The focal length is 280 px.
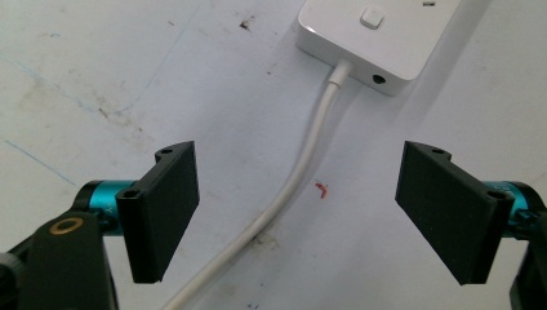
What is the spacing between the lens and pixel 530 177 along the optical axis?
18.9 cm

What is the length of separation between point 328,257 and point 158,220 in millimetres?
144

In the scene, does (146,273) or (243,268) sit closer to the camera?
(146,273)

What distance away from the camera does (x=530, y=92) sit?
196 millimetres

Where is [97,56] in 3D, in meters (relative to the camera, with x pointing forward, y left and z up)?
(0.218, 0.138, 0.078)

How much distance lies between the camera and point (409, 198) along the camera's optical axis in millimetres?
107

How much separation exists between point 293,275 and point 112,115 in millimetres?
177

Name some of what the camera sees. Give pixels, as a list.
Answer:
- cable (303, 160)

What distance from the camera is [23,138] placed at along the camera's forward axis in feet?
0.70

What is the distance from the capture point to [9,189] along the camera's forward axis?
0.687ft

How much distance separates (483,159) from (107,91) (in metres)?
0.28

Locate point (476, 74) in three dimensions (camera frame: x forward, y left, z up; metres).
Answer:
(0.199, -0.146, 0.058)

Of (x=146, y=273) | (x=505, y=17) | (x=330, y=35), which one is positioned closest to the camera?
(x=146, y=273)

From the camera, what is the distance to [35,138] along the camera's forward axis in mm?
213

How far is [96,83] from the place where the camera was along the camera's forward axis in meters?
0.21

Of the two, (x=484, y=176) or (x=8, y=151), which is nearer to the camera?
(x=484, y=176)

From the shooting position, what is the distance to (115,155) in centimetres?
20.7

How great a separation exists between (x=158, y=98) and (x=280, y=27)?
10.7cm
